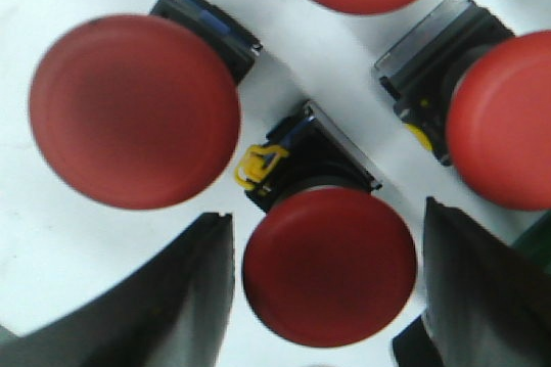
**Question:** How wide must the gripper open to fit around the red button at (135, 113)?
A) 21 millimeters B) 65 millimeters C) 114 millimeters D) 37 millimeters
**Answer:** D) 37 millimeters

